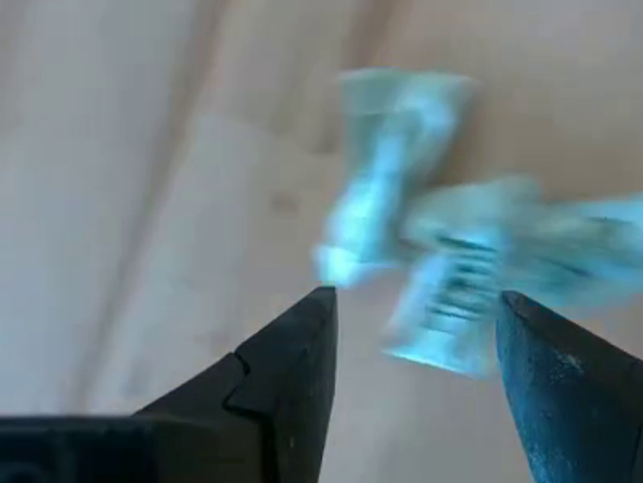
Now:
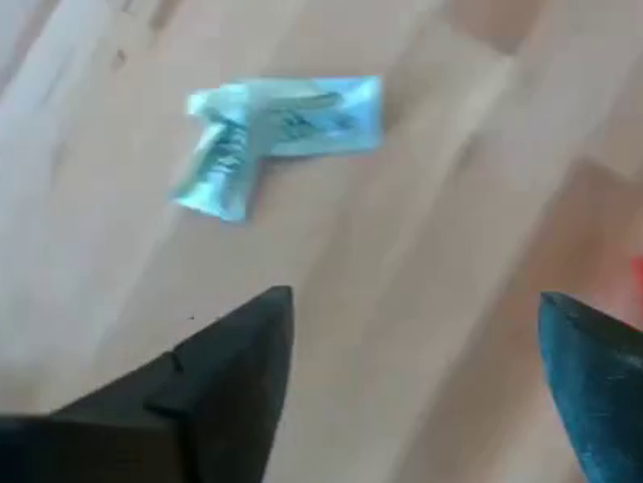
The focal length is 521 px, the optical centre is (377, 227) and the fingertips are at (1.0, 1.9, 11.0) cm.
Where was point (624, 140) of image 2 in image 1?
out of view
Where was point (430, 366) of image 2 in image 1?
out of view
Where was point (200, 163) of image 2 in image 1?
[430, 300]
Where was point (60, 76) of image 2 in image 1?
[198, 238]
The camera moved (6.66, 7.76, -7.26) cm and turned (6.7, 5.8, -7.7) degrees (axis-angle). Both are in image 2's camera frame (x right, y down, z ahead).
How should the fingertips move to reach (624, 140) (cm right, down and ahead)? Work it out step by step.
Match in image 1: out of view, so can't triangulate
Depth ≈ 22.7 cm
Right of the camera = (x - centre x) · depth / focal length = (624 - 377) · 22.7 / 521 = 10.8 cm
Down from the camera = (y - centre y) · depth / focal length = (140 - 227) · 22.7 / 521 = -3.8 cm
From the fingertips = (right, down, depth) - fingertips = (10.8, -3.8, 22.7) - (1.0, 1.9, 11.0) = (9.8, -5.7, 11.7) cm
Between the fingers? no
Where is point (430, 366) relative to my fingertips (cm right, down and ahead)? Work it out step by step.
Match in image 1: out of view, so can't triangulate
Depth ≈ 22.6 cm
Right of the camera = (x - centre x) · depth / focal length = (430 - 377) · 22.6 / 521 = 2.3 cm
Down from the camera = (y - centre y) · depth / focal length = (366 - 227) · 22.6 / 521 = 6.0 cm
From the fingertips = (right, down, depth) - fingertips = (2.3, 6.0, 22.6) - (1.0, 1.9, 11.0) = (1.3, 4.1, 11.6) cm
Between the fingers? no
